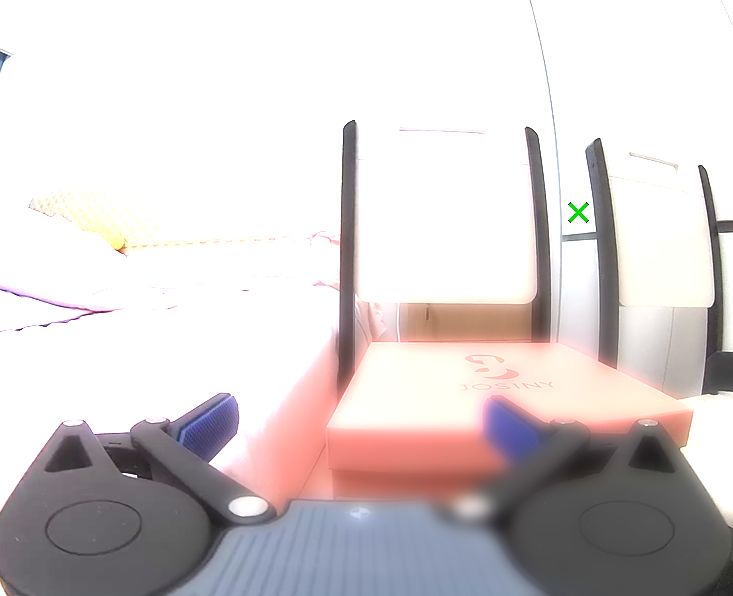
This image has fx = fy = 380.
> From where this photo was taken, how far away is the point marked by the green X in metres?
1.27 m or so.
